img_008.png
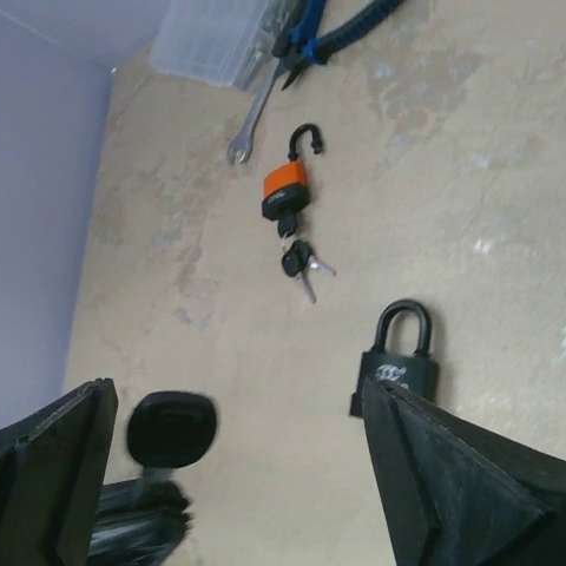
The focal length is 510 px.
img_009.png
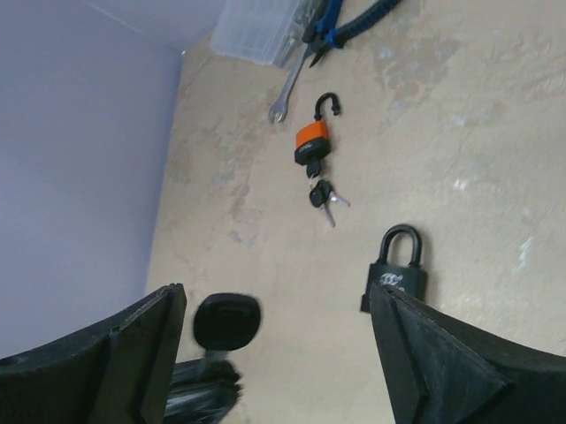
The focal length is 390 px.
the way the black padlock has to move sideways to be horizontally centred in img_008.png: left.
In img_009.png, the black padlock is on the right.
